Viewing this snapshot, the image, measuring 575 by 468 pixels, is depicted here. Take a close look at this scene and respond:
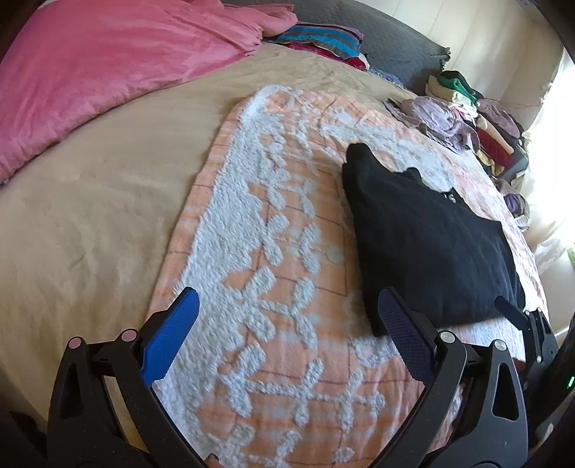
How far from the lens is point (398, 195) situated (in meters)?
0.24

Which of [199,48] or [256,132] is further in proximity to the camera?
[199,48]

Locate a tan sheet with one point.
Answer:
(90, 216)

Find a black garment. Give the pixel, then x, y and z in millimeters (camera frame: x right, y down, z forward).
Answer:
[428,245], at (155, 17, 208)

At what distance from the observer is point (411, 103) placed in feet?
2.03

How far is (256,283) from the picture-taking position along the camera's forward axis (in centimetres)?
16.5

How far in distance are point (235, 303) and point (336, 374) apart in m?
0.09

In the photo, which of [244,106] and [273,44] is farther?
[273,44]

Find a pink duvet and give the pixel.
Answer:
(108, 72)

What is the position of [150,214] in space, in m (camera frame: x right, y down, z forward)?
(-0.126, -0.014, 0.177)

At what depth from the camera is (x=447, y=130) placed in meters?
0.64

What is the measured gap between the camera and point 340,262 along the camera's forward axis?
197 mm

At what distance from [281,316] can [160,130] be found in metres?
0.29

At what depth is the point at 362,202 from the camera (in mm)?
223

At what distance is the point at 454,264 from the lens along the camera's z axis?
7.97 inches

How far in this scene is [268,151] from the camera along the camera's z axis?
10.38 inches

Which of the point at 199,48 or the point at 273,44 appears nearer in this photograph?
the point at 199,48

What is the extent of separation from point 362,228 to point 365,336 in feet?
0.33

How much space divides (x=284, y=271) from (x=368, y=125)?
1.343 ft

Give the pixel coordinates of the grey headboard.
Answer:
(395, 40)

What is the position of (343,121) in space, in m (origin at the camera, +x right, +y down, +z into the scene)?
(0.114, -0.220, 0.403)
